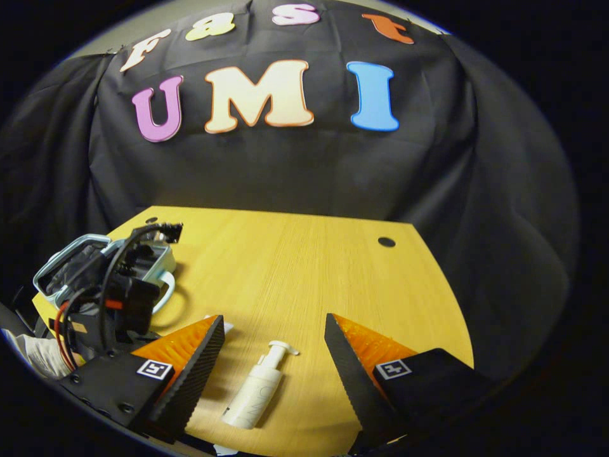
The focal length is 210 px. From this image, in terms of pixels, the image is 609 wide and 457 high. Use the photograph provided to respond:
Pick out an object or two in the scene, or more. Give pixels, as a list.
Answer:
- pale sleeve [39, 352]
- pump bottle [258, 393]
- suitcase [74, 266]

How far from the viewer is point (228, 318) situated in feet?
1.073

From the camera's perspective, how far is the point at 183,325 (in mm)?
293

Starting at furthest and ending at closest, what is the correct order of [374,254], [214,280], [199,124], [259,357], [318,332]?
[199,124]
[374,254]
[214,280]
[318,332]
[259,357]

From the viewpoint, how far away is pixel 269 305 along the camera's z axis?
366 mm

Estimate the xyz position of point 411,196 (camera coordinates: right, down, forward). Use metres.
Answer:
(0.398, -0.134, 0.674)

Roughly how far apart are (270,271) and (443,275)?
1.495 feet

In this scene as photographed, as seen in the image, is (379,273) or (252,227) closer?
(379,273)

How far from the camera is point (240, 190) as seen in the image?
0.726m

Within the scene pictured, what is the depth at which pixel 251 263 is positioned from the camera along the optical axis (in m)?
0.484

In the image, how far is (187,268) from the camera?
44.3 centimetres

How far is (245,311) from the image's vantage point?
34.8cm

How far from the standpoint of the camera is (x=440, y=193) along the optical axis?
2.112 ft

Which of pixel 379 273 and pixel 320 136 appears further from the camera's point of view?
pixel 320 136

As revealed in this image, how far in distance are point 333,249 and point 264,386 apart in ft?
1.385

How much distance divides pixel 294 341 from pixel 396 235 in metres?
0.499

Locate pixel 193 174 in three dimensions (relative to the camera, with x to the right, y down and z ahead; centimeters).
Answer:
(-42.9, -24.7, 69.5)

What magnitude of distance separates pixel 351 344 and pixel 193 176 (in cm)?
81.9
